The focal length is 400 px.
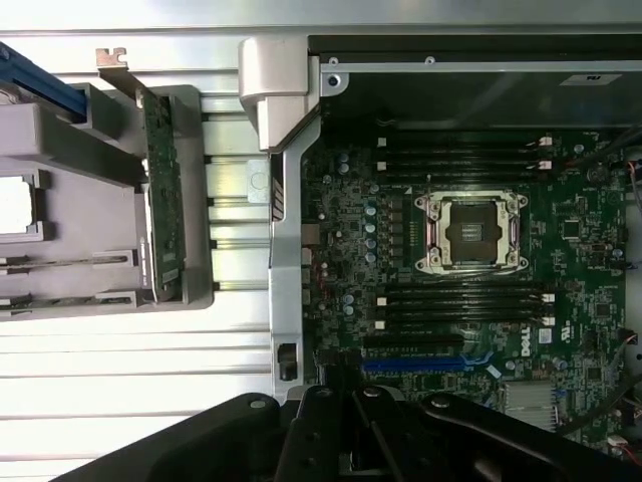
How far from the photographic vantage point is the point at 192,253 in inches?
14.26

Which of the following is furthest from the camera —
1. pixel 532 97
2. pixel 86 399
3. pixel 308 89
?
pixel 86 399

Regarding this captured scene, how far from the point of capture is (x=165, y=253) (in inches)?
12.06

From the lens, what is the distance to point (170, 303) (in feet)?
1.11

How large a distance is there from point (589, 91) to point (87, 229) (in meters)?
0.42

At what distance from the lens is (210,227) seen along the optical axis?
371 millimetres

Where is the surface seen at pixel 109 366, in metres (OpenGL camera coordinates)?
(-0.200, -0.114, -0.372)

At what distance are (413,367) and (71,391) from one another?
1.060 feet

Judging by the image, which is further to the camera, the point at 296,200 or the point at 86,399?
the point at 86,399

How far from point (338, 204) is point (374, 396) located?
0.26m

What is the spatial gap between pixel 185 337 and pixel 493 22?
1.350 feet

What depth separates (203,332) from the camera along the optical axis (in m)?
0.37

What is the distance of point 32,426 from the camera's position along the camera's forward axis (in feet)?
1.23

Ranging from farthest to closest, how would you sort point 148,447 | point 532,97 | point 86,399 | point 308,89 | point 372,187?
point 86,399, point 372,187, point 532,97, point 308,89, point 148,447

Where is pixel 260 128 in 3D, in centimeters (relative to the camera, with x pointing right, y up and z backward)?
(-3.2, 6.3, -21.3)

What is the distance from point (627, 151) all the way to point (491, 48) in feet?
0.83

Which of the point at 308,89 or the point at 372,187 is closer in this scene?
the point at 308,89

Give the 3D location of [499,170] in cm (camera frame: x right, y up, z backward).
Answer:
(16.1, 6.8, -35.3)

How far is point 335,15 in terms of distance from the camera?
36.4 cm

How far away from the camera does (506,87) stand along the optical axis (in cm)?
24.2

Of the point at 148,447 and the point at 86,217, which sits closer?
the point at 148,447

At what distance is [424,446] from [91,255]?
0.36 m

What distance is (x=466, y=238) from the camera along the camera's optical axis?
0.35 m
